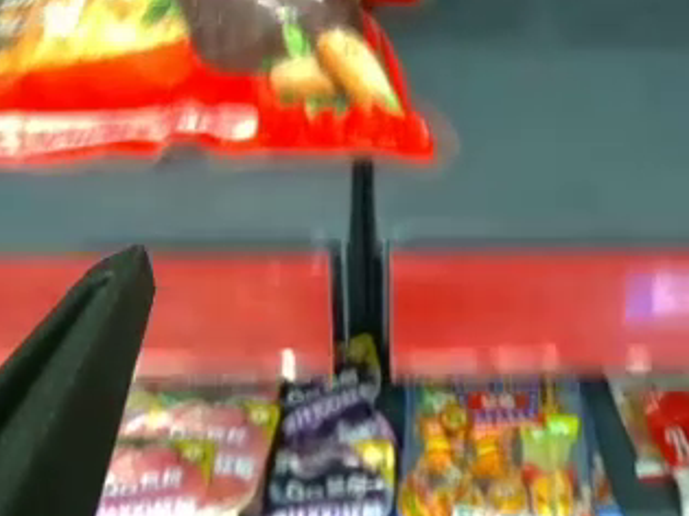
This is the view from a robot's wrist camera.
The distance between the lens and the snack bags seen at (x=195, y=33) is 228 mm.
Seen from the camera, of the point at (x=324, y=305) and the point at (x=683, y=462) the further one is the point at (x=683, y=462).
The distance from the red rail seen at (x=558, y=307) to the snack bags seen at (x=195, y=33) is 138 mm.
Of the red rail seen at (x=558, y=307) and the point at (x=480, y=409), the one in front from the camera's view is the red rail seen at (x=558, y=307).
Along the camera's viewing axis, the point at (x=267, y=270) is 209 mm out.
